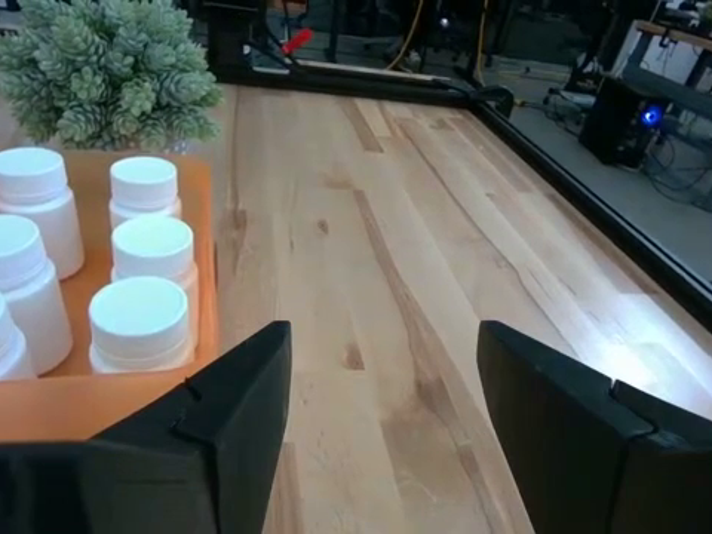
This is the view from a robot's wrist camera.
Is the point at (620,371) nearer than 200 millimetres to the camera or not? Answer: No
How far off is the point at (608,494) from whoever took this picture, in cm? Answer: Roughly 6.5 centimetres.
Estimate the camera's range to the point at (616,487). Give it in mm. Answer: Close to 63 millimetres.
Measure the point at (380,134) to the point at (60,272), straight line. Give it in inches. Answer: Approximately 16.2 inches.
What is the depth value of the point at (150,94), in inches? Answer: The depth is 12.5 inches.
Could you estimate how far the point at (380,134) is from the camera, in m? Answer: 0.599 metres or so.
